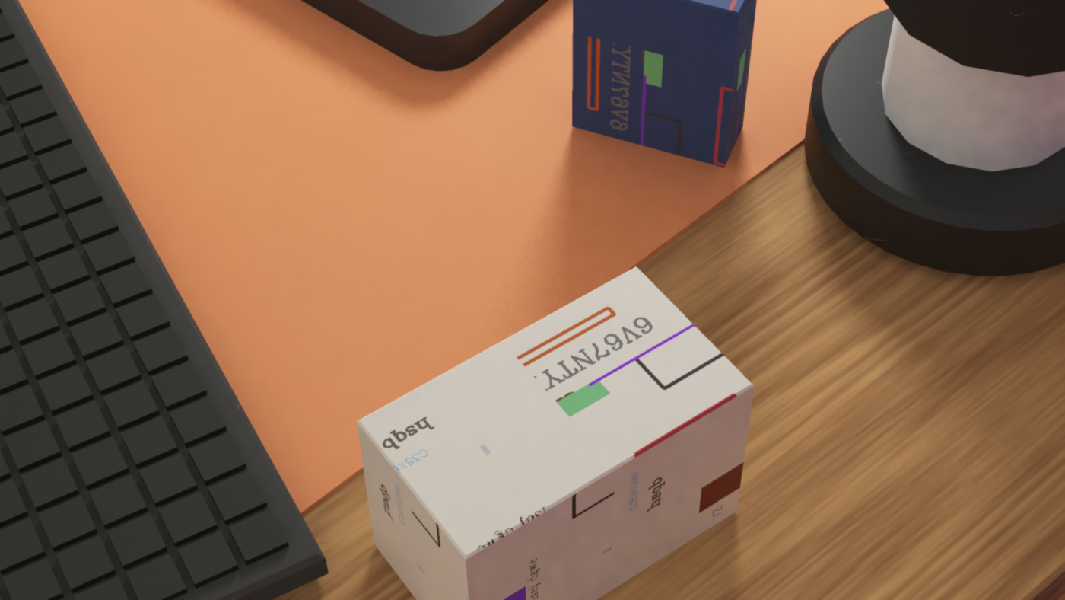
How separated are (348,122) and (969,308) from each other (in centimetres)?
27.7

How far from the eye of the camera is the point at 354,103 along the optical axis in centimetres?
78.5

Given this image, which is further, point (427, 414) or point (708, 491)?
point (708, 491)

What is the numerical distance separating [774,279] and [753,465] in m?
0.092

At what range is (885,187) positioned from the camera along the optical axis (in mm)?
702

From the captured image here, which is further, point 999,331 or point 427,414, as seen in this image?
point 999,331

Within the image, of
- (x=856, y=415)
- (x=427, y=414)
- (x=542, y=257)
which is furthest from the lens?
(x=542, y=257)

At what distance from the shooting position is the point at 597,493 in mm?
571

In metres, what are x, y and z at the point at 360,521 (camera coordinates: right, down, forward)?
(-0.063, 0.081, 0.647)

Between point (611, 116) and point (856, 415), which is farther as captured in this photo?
point (611, 116)

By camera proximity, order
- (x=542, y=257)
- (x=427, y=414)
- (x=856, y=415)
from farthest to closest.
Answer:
1. (x=542, y=257)
2. (x=856, y=415)
3. (x=427, y=414)

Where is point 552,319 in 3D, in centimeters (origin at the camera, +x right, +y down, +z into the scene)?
(0.7, 0.7, 60.7)

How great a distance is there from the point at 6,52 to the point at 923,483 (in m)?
0.436

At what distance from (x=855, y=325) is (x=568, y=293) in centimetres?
11.5

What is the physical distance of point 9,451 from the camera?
65.0 centimetres

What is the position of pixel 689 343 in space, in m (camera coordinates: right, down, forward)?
(0.053, 0.015, 0.600)

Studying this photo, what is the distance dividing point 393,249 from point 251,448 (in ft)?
0.391

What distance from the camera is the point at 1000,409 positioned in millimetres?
676

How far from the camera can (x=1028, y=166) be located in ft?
2.320

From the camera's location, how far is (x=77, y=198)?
2.385 ft

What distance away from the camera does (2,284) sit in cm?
69.8

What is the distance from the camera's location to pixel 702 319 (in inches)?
27.79

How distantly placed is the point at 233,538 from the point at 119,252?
14.5 cm
